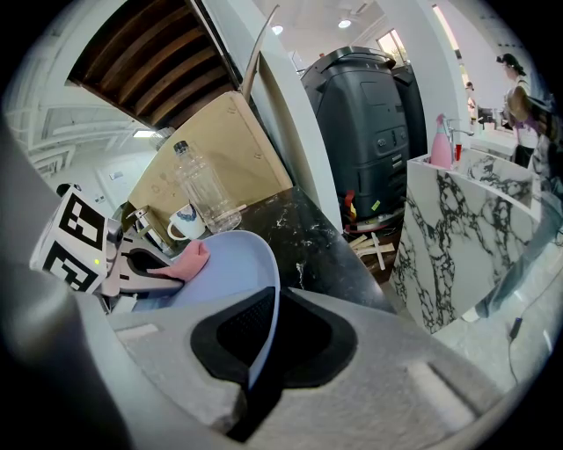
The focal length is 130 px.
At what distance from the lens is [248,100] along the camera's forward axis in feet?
4.874

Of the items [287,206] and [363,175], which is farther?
[363,175]

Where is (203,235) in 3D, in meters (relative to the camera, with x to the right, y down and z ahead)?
(-0.214, 0.033, 0.354)

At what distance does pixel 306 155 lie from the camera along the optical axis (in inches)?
20.09

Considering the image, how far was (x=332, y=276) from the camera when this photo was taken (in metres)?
0.118

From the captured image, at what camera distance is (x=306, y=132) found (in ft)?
1.525

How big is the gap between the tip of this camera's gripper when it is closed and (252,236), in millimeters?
67

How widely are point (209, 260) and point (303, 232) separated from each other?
0.490 ft

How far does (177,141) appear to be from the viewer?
25.0 cm

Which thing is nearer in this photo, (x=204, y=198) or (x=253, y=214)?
(x=204, y=198)

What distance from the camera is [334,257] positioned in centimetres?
13.4

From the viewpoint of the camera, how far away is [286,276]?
0.139 meters

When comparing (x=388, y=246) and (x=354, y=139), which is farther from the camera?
(x=388, y=246)

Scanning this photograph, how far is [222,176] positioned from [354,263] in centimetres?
35.1

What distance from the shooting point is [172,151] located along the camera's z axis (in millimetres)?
263

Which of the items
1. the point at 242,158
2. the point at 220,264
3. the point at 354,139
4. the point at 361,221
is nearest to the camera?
the point at 220,264

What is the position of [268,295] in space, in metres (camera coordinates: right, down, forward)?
(-0.007, 0.055, 0.095)

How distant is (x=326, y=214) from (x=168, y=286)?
67.9 centimetres

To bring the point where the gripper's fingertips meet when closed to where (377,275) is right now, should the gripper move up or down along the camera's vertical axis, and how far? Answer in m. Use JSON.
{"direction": "down", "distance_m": 0.251}

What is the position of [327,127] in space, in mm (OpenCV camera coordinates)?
(265, -513, 601)

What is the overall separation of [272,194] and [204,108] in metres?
0.278

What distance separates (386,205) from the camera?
2.170 ft

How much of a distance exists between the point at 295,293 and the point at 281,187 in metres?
0.316

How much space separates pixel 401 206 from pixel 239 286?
97.0 centimetres

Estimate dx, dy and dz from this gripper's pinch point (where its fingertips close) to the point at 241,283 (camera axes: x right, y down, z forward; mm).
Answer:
(-36, 17, 39)

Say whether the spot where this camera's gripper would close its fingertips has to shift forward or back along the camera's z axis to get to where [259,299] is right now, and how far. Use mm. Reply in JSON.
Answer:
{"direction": "back", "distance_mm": 21}

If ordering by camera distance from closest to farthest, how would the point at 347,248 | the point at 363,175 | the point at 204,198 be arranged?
1. the point at 347,248
2. the point at 204,198
3. the point at 363,175
